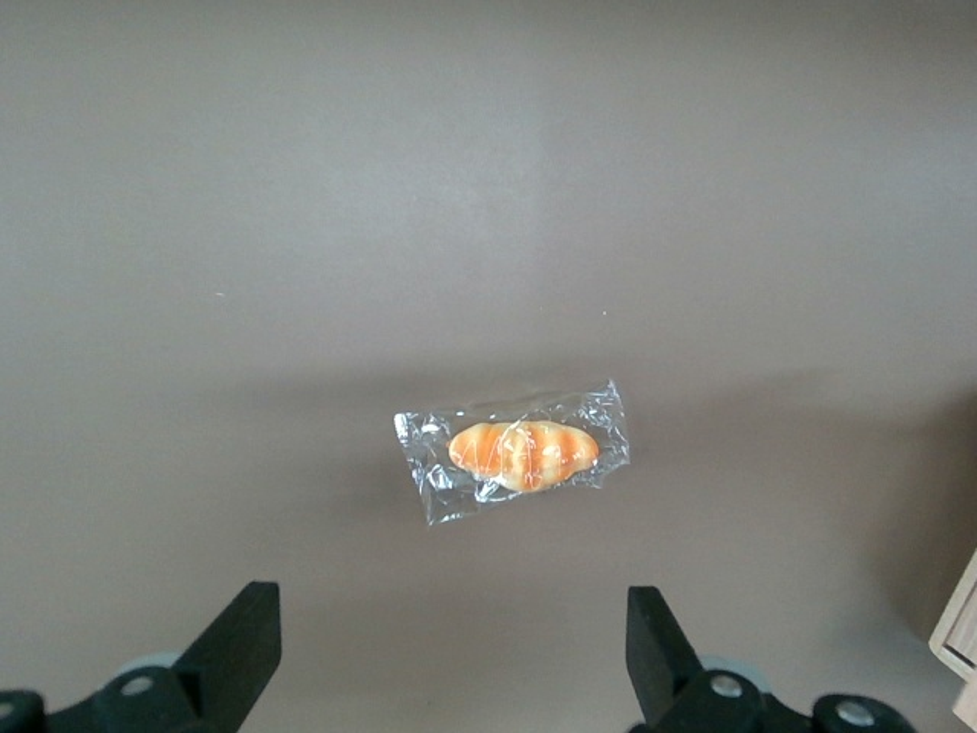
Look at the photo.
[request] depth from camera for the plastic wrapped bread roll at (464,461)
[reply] Roughly 52.9 cm.
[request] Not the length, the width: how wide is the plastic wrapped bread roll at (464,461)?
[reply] I'd estimate 8.4 cm.
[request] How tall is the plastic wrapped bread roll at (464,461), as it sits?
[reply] It's 3.7 cm tall.
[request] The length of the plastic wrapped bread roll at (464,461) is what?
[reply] That's around 20.1 cm.
